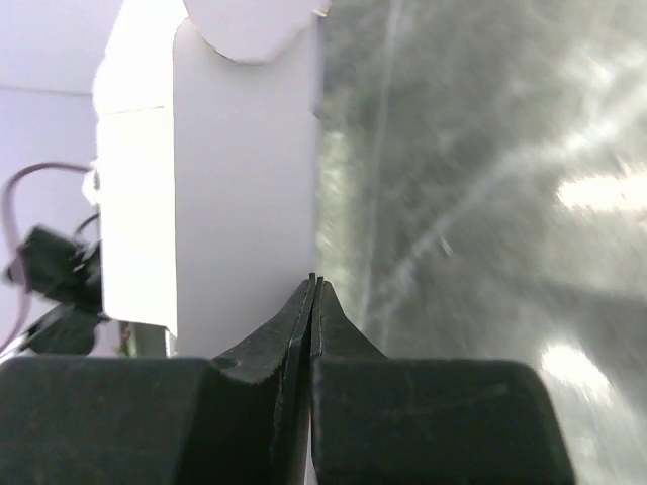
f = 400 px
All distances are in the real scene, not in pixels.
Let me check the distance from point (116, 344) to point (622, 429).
They're about 32.2 inches apart.
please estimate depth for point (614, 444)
That's 4.8 inches.
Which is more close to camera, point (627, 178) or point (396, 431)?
The closer one is point (396, 431).
